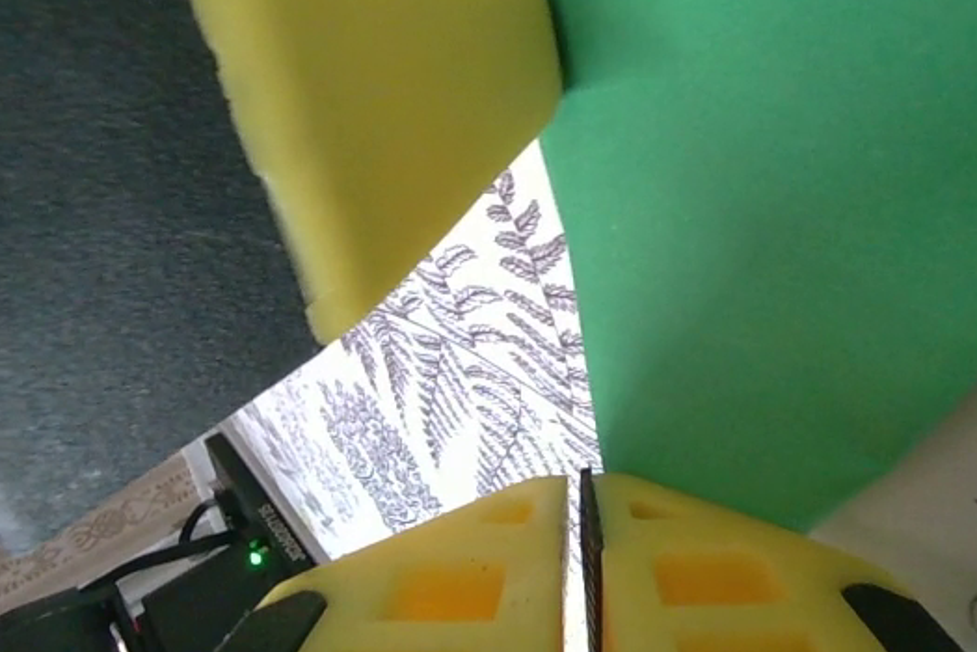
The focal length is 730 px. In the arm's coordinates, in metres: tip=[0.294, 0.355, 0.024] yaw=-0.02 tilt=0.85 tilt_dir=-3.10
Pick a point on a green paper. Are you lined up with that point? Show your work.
Green paper: at (856, 125)
Spot straight below the gripper: (633, 467)
Gap right in the picture ≈ 0.023 m
Gap up in the picture ≈ 0.054 m
Picture right, in the arm's axes = (cos(yaw), sin(yaw)) = (cos(-0.02), sin(-0.02)) = (1.000, -0.020)
Picture up, in the arm's axes = (-sin(yaw), cos(yaw)) = (0.020, 1.000)
Move = gap right × picture right + gap up × picture up = 0.023 × (1.000, -0.020) + 0.054 × (0.020, 1.000) = (0.024, 0.054) m
Target = tip + move = (0.294, 0.355) + (0.024, 0.054) = (0.318, 0.409) m
Distance to move = √(0.024² + 0.054²) = 0.059 m
Lined up (within 0.02 m)? 0.059 ≥ 0.02, so no
